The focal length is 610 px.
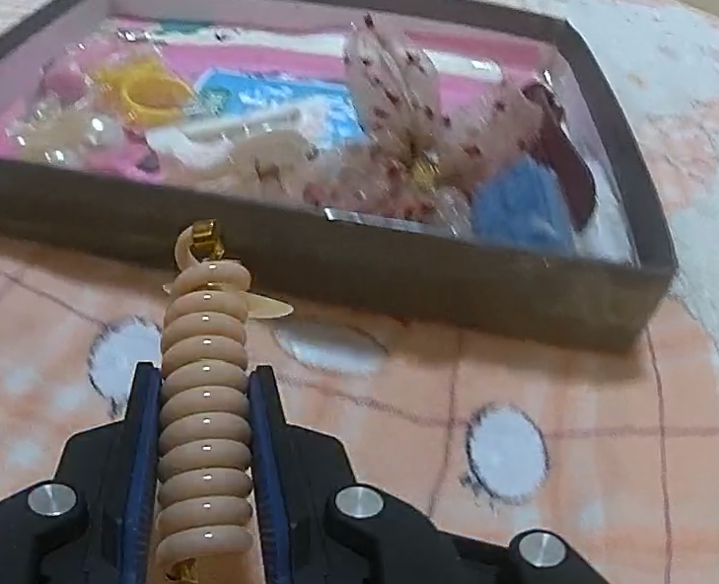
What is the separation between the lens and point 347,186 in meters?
0.206

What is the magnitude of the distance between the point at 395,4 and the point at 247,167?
0.198 metres

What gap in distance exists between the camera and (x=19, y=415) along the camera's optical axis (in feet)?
0.488

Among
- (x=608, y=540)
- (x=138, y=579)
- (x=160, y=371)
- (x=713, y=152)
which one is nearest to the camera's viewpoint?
(x=138, y=579)

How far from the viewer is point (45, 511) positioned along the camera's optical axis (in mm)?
68

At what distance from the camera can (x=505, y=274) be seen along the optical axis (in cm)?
18.4

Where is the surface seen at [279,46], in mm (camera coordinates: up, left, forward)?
(146, 43, 339)

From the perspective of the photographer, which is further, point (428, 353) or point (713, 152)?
point (713, 152)

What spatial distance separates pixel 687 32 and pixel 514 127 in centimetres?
41.9

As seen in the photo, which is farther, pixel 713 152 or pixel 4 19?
pixel 4 19

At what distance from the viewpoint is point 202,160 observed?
207 mm

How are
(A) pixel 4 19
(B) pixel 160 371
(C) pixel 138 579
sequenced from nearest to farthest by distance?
(C) pixel 138 579 → (B) pixel 160 371 → (A) pixel 4 19

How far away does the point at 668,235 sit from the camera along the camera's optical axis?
0.191 metres

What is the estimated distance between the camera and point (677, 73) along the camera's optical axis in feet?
1.247

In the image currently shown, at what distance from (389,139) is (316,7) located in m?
0.184

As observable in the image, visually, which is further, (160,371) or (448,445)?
(448,445)

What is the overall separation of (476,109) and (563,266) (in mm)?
75

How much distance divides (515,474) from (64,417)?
0.128 m

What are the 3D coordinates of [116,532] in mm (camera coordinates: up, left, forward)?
(-33, 30, 72)

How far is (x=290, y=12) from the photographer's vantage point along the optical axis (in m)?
0.352

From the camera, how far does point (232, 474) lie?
0.100 meters

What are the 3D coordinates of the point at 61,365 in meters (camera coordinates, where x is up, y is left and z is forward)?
(-0.023, 0.087, 0.164)

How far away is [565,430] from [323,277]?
0.091 meters
